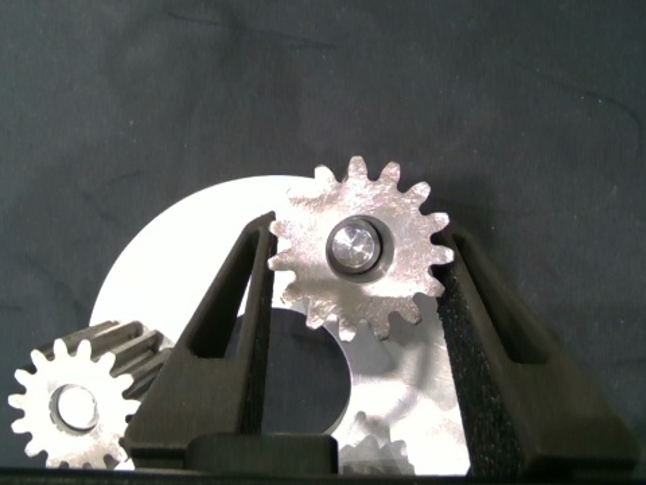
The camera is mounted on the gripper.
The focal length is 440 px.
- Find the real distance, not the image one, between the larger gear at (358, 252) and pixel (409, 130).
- Around 6.7 cm.
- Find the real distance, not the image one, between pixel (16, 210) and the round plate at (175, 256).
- Around 6.8 cm.
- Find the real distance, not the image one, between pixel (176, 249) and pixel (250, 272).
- Around 5.9 cm.
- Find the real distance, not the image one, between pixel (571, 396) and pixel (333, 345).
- Around 9.0 cm.
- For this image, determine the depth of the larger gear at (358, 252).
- Around 10.1 cm.
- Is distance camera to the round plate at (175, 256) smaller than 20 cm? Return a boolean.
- True
